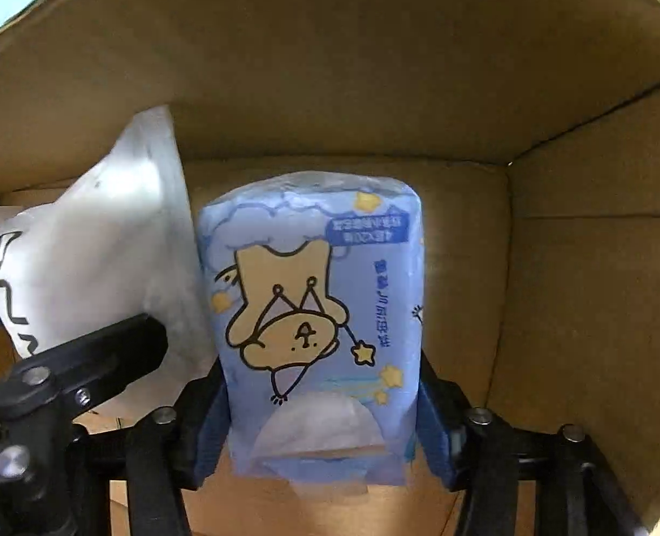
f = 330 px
The spot at (551, 442) is at a depth of seven centimetres.
The spot at (296, 338) appears at a camera distance of eight centimetres.
The spot at (551, 442) and the spot at (235, 332) are nine centimetres apart.
Relative to the camera, the spot at (235, 332) sits at a depth of eight centimetres.
The spot at (235, 253) has a depth from the camera of eight centimetres.
The spot at (78, 238) has a depth from the camera of nine centimetres.
From where the picture was taken, the spot at (193, 415) is about eight centimetres away.
